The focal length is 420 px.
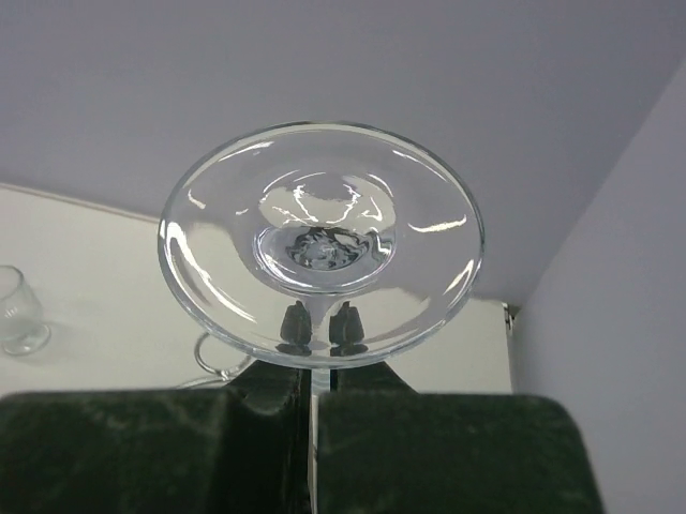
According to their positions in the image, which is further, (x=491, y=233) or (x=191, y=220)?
(x=491, y=233)

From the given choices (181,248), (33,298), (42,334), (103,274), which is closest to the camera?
(181,248)

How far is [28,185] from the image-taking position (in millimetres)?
800

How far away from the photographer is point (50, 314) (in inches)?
24.06

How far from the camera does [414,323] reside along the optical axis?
96mm

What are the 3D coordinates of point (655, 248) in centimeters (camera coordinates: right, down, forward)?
(33.1, -1.1, 44.4)

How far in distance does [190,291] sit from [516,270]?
26.84 inches

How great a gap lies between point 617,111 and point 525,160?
0.378 ft

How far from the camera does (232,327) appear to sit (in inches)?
3.44

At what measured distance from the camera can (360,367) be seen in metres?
0.092

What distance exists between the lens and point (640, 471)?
39.2 cm

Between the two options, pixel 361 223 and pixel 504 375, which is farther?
pixel 504 375

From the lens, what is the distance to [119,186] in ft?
2.471

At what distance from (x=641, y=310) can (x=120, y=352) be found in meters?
0.649

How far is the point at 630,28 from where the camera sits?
0.445 m

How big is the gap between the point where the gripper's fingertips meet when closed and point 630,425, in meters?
0.424

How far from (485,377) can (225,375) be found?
382mm

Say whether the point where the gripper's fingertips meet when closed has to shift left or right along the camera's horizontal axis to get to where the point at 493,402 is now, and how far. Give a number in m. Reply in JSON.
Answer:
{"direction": "right", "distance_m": 0.018}

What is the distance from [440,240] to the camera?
10.6cm

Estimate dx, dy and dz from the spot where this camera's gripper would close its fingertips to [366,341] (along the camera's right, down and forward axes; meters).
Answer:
(0.010, -0.002, -0.058)

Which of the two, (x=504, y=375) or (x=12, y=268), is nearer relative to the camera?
(x=12, y=268)

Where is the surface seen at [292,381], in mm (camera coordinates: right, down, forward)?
(-11, 24, 83)

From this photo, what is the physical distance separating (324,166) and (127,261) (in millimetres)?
695

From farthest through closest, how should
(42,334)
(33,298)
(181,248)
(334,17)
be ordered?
(42,334), (33,298), (334,17), (181,248)

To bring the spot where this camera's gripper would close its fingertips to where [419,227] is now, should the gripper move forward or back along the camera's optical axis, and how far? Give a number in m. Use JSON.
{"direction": "back", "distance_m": 0.041}

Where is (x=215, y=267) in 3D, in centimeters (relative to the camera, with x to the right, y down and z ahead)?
(-2.9, 0.2, 9.3)

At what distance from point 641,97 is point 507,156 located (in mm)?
159
